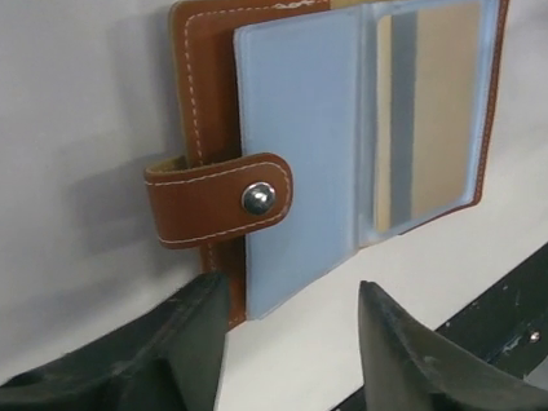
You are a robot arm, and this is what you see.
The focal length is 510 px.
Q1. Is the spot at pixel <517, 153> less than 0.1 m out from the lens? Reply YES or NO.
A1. NO.

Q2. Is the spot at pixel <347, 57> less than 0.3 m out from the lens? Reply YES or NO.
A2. YES.

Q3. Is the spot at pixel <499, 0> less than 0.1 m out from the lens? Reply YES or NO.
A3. NO.

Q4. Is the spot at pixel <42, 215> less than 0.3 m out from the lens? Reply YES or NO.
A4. YES.

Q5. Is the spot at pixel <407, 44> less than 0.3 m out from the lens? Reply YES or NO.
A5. YES.

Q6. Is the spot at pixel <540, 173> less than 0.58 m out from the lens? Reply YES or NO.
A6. YES.

